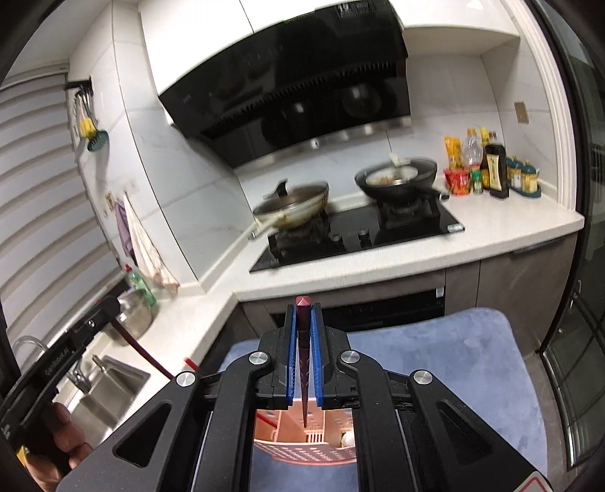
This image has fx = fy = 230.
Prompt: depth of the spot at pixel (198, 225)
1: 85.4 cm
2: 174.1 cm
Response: 1

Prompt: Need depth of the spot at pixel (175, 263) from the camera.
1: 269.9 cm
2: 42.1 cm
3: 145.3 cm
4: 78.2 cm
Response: 4

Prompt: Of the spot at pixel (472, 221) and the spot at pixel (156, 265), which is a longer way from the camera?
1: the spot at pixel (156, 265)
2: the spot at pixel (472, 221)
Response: 1

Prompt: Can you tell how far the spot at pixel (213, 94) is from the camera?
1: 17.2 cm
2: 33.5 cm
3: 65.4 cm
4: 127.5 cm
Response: 3

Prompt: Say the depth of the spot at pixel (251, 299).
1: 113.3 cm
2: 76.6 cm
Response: 2

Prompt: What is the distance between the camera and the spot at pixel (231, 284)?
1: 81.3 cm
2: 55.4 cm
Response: 1

